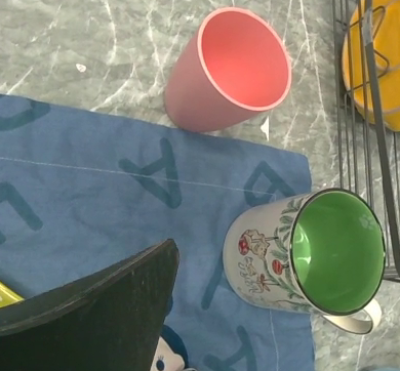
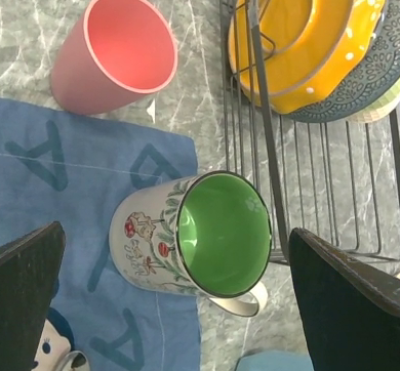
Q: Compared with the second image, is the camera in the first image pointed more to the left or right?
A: left
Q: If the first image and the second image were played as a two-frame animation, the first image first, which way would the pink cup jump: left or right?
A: left
